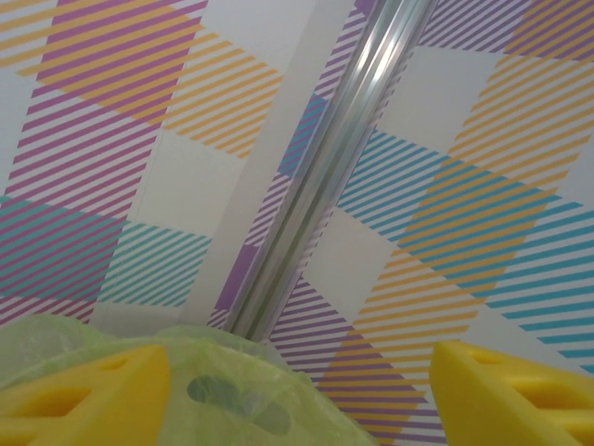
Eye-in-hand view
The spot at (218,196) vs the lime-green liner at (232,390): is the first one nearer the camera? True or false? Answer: false
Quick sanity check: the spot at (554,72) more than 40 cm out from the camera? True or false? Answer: false
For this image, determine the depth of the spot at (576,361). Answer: roughly 0.218 m
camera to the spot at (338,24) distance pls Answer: roughly 0.346 m
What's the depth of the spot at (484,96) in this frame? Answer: roughly 0.291 m
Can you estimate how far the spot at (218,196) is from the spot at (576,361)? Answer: roughly 0.304 m
